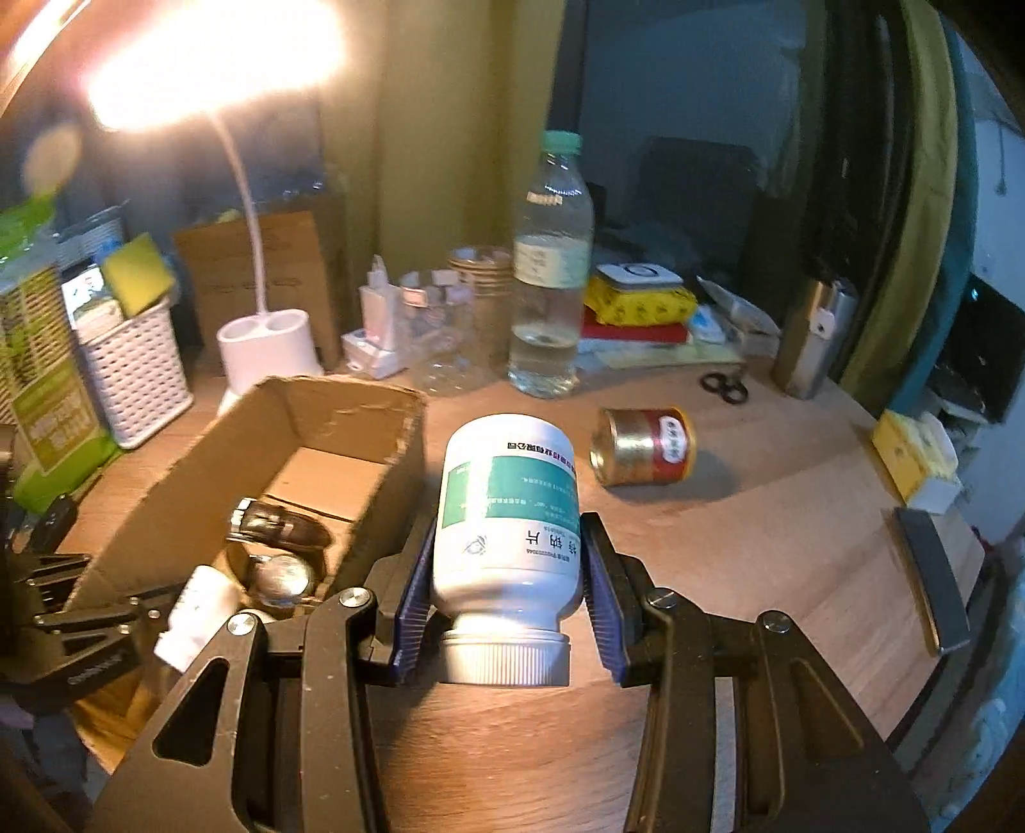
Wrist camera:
Question: If a hook dragged the box near (336, 449) horizontally until it reached the nearer side edge of the picture, would it move right or left?
Answer: left

Question: If two balls were rolled at equal speed straight from the camera, one to the gold-and-red tin can near (635, 446) and one to the white pill bottle near (507, 542), which object would be hit later, the white pill bottle near (507, 542) or the gold-and-red tin can near (635, 446)?
Answer: the gold-and-red tin can

